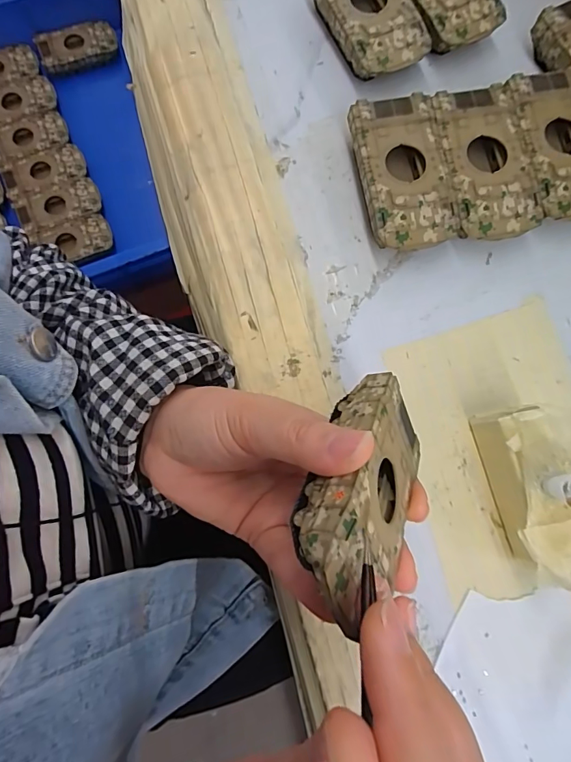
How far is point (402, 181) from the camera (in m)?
0.258
